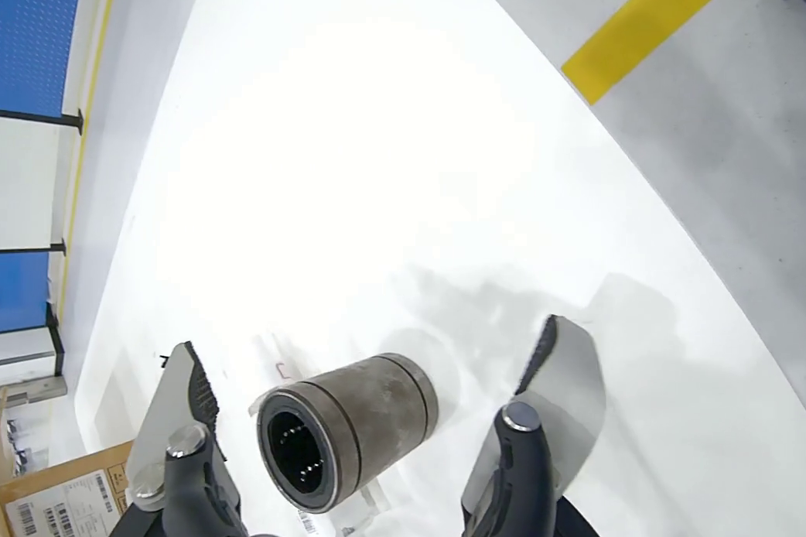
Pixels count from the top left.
### gripper aperture needed for the metal cylinder? In metres, please.
Roughly 0.049 metres.

### Please tell me the depth of the metal cylinder as seen from the camera. In metres, please.
Roughly 0.138 metres.

### how big is the metal cylinder lengthwise
In metres, please.
Roughly 0.081 metres.

